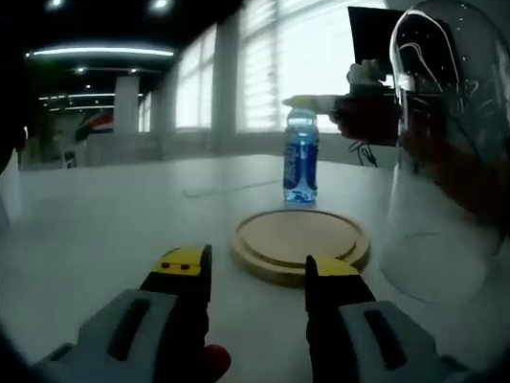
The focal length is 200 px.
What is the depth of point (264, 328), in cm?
11.2
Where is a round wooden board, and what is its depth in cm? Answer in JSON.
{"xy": [273, 243], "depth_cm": 21.6}
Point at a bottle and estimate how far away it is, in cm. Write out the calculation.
Position in the image: (302, 131)
Opposite edges: (285, 149), (317, 150)
Span in the image = √((317 - 285)² + (150 - 149)²) = 32 px
True span ≈ 6.3 cm
Depth = focal length · true span / span in the image = 200 · 6.3 / 32 = 39.4 cm
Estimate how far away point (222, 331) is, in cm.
10.7
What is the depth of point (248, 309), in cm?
13.3
